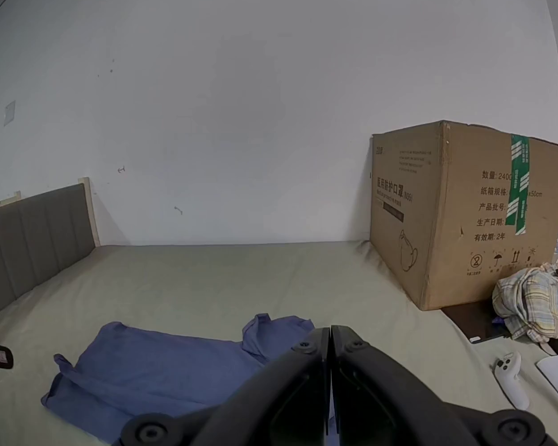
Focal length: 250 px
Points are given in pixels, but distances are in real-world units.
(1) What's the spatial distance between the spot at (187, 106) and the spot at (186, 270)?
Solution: 28.6 in.
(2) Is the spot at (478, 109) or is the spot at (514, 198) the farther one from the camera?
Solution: The spot at (478, 109).
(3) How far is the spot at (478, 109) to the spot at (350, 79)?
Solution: 27.6 in.
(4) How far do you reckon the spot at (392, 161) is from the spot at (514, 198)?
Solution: 17.2 in.
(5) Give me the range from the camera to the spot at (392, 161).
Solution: 31.9 in.
